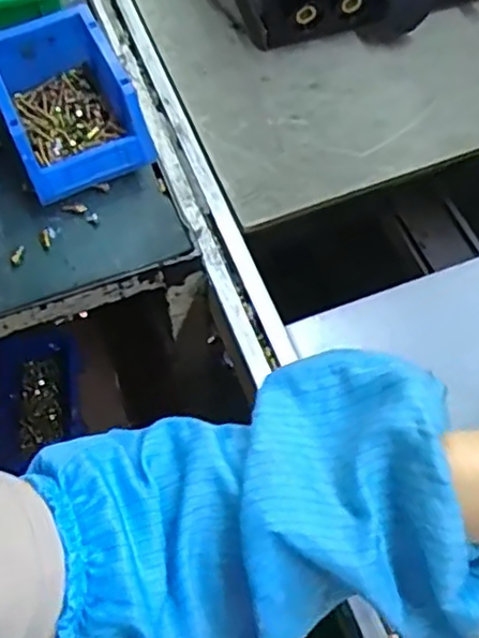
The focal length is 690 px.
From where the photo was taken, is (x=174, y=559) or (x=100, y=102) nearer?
(x=174, y=559)

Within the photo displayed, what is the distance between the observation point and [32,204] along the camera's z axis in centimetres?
58.3

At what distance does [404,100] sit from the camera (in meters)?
0.667

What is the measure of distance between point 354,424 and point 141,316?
62.0 centimetres

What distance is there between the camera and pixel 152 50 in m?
0.709

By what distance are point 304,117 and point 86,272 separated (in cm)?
26.9

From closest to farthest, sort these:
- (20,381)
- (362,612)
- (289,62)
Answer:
(362,612)
(289,62)
(20,381)

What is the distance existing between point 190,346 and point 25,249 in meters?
0.406

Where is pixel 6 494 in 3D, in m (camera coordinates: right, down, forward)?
(-0.098, 0.074, 0.293)

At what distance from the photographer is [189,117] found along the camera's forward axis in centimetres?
67.0

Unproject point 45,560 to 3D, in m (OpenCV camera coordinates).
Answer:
(-0.078, 0.096, 0.281)

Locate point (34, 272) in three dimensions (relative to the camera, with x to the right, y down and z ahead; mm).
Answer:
(-170, -38, 564)

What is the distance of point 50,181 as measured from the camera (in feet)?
1.832

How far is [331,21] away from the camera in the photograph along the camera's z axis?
2.223 feet

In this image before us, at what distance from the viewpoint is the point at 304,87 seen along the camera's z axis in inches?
26.98

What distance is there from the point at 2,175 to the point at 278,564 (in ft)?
1.426

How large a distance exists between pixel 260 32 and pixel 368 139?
6.83 inches

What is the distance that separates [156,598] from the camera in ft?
0.969

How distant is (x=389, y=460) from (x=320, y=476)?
0.108 ft

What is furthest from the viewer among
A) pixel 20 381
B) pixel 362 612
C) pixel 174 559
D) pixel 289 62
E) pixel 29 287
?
pixel 20 381

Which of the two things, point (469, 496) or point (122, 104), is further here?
point (122, 104)

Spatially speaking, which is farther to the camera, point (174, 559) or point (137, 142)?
point (137, 142)

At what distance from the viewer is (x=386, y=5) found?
2.176ft
